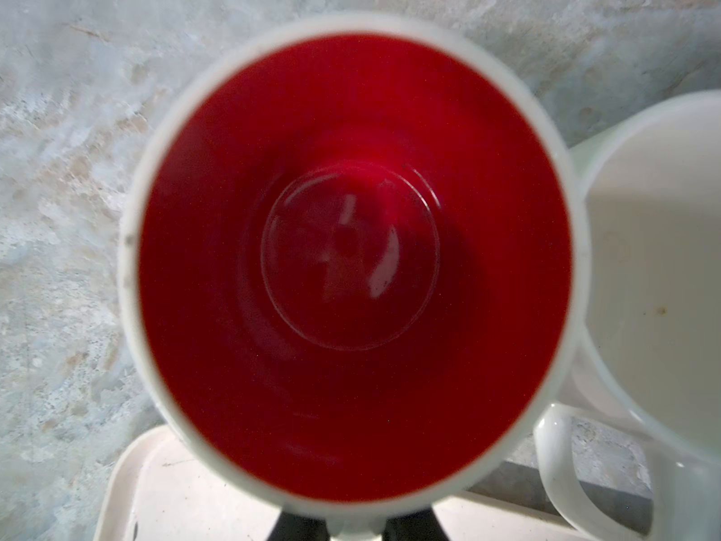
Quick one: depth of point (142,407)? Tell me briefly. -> Somewhere near 157 millimetres.
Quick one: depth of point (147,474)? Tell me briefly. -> Somewhere near 151 millimetres.
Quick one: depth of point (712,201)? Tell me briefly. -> Somewhere near 93 millimetres.
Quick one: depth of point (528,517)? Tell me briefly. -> Somewhere near 142 millimetres.
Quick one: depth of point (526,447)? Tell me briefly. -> Somewhere near 150 millimetres.
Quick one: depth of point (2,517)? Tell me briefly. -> Somewhere near 154 millimetres.
